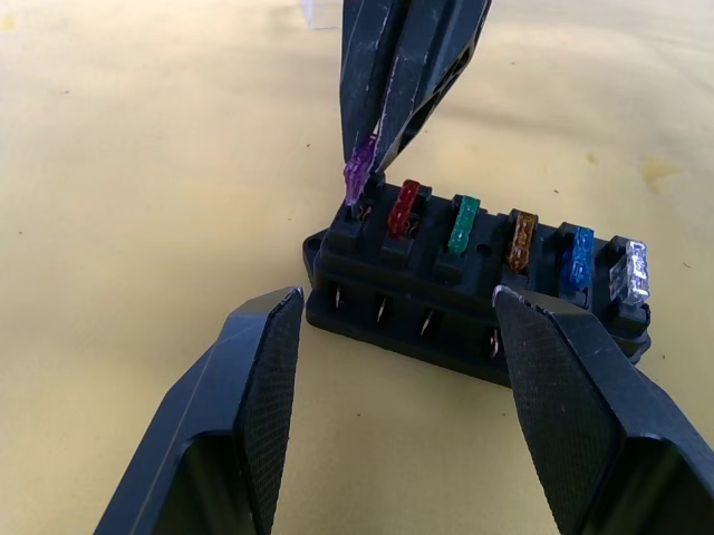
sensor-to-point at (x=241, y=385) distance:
6.2 centimetres
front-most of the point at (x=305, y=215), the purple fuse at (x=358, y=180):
the purple fuse at (x=358, y=180)
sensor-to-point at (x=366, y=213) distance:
12.7 centimetres
